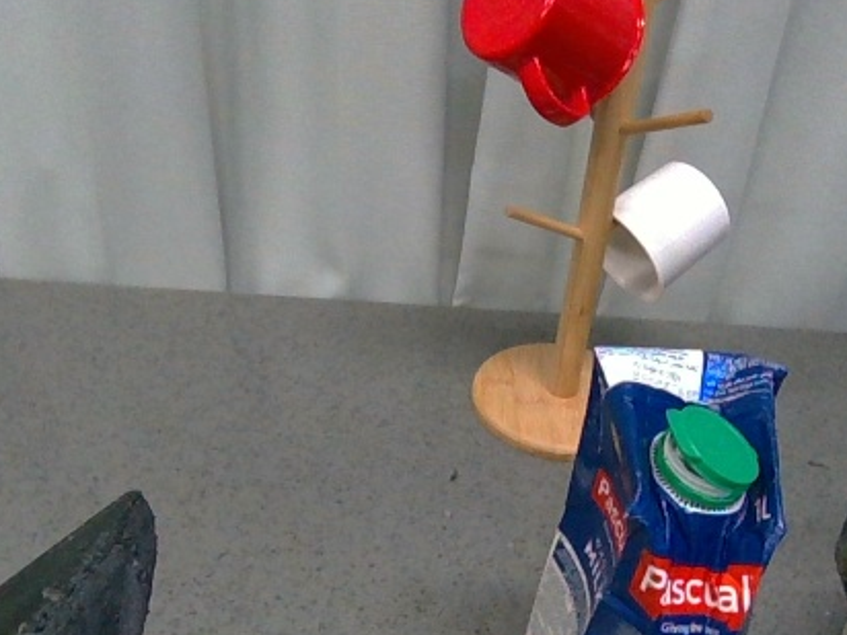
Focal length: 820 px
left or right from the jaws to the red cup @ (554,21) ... right
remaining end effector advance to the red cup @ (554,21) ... 34.2 cm
